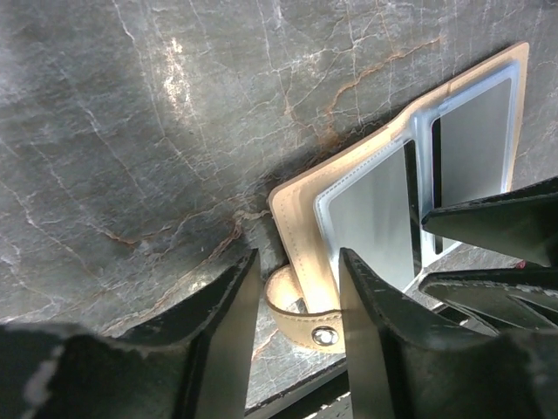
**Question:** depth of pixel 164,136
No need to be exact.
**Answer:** about 0.12 meters

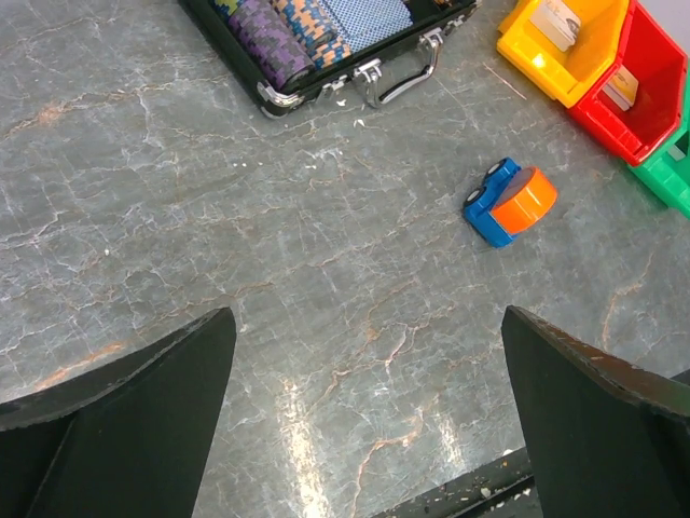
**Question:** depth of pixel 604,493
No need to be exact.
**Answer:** about 0.08 meters

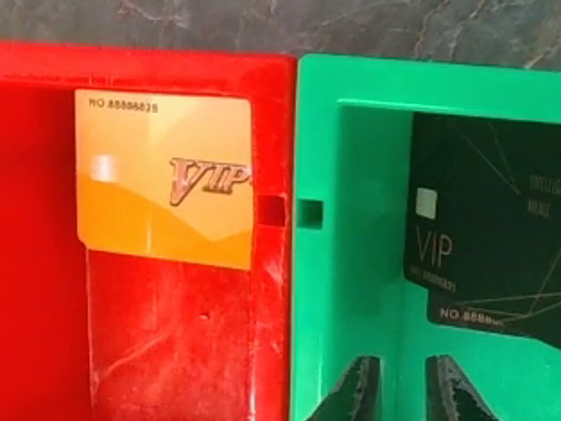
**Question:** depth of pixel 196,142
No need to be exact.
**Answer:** about 0.26 meters

